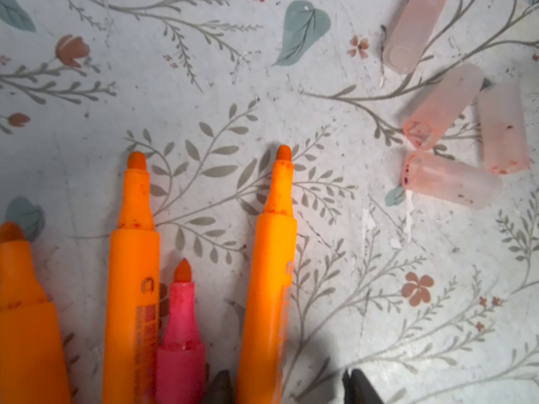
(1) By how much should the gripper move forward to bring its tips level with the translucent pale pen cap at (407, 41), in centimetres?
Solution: Approx. 7.7 centimetres.
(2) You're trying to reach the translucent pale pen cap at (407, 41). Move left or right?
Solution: I'd say right.
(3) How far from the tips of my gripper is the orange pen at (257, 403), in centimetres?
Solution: Roughly 1.5 centimetres.
